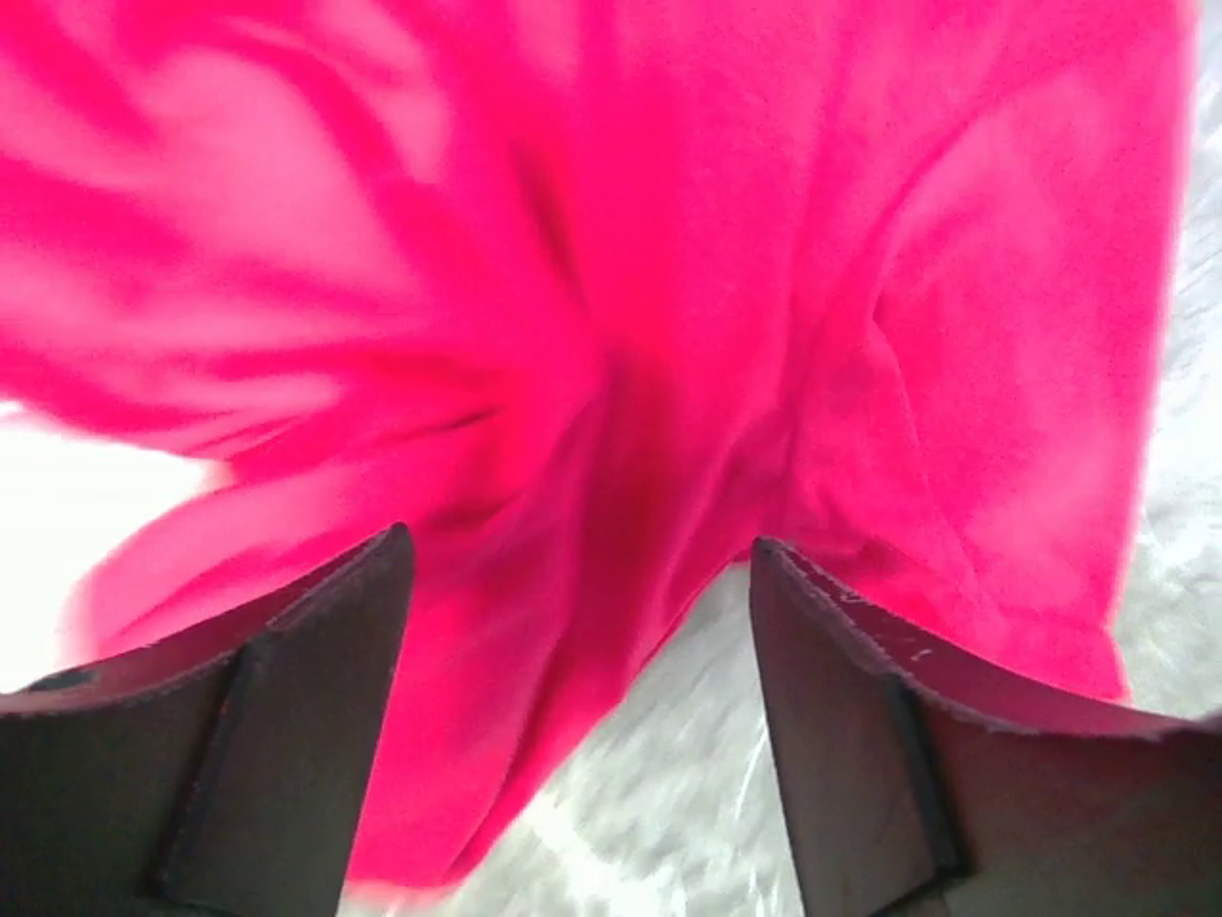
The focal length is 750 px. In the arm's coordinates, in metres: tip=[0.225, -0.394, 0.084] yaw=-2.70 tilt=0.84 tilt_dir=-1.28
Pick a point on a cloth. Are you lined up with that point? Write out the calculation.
Cloth: at (604, 295)
Spot straight below the gripper: (554, 519)
Offset right in the picture ~ 0.013 m
Offset up in the picture ~ 0.060 m
Picture right, in the arm's axes = (cos(yaw), sin(yaw)) = (cos(-2.70), sin(-2.70)) = (-0.904, -0.427)
Picture up, in the arm's axes = (-sin(yaw), cos(yaw)) = (0.427, -0.904)
Move = offset right * picture right + offset up * picture up = 0.013 * (-0.904, -0.427) + 0.060 * (0.427, -0.904) = (0.014, -0.060) m
New position = tip + move = (0.225, -0.394) + (0.014, -0.060) = (0.239, -0.454) m
Distance to move = sqrt(0.014**2 + (-0.060)**2) = 0.062 m
Lined up (within 0.02 m)? 0.062 >= 0.02, so no
